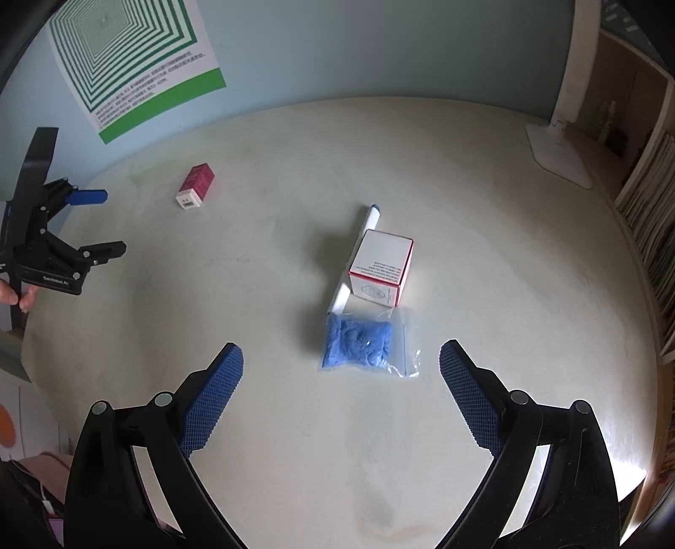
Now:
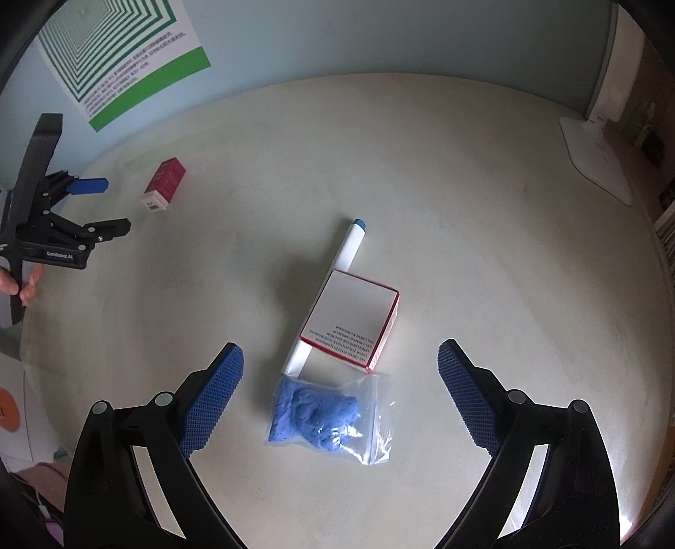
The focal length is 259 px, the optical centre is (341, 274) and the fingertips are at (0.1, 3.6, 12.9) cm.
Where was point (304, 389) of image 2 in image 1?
[349, 320]
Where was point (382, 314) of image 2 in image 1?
[404, 252]
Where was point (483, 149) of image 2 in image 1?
[461, 154]
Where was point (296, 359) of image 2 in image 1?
[340, 300]
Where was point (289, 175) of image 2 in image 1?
[312, 177]
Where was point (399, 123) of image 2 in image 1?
[394, 136]
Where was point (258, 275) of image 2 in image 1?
[298, 248]
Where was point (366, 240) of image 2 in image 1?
[381, 218]
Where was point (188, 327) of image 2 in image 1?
[237, 295]
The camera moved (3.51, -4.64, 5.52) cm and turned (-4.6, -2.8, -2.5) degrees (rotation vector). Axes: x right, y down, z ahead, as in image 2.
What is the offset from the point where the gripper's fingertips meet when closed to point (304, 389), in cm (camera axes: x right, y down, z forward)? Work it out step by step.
Match in image 1: (349, 320)
Lens distortion: too large to triangulate
Depth ~ 13.5 cm
Right of the camera ~ -2.0 cm
Down from the camera ~ 6.5 cm
From the fingertips = (right, down, depth) - fingertips = (-2.0, 6.5, 13.5) - (0.1, 3.6, 12.9) = (-2.1, 2.9, 0.6) cm
If I closed now, would that point be between the fingertips? no
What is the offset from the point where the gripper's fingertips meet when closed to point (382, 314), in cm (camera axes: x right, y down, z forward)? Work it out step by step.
Match in image 1: (404, 252)
Lens distortion: small
With the camera's turn undone = (404, 252) rotated by (4.6, 2.8, 2.5) degrees = (420, 234)
Shift in y = 234 - 314 = -80 px
Pixels from centre = 234 - 274 = -40 px
Depth = (focal length * move down - pixels from centre * move ahead) / shift = (259 * (-4.64) - (-40) * 5.52) / (-80) = (-1201.76 - (-220.8)) / (-80) = -980.96 / (-80) = 12.3 cm
Right of the camera = (x - centre x) * depth / focal length = (382 - 341) * 12.3 / 259 = 1.9 cm
Down from the camera = (y - centre y) * depth / focal length = (314 - 274) * 12.3 / 259 = 1.9 cm
From the fingertips = (right, down, depth) - fingertips = (1.9, 1.9, 12.3) - (0.1, 3.6, 12.9) = (1.8, -1.7, -0.6) cm
If I closed now, would that point be between the fingertips? no
